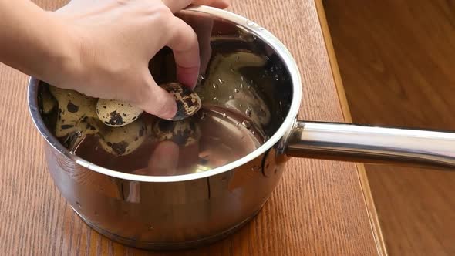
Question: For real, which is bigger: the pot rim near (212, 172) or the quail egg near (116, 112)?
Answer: The pot rim

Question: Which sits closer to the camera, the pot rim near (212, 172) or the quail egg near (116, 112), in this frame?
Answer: The pot rim

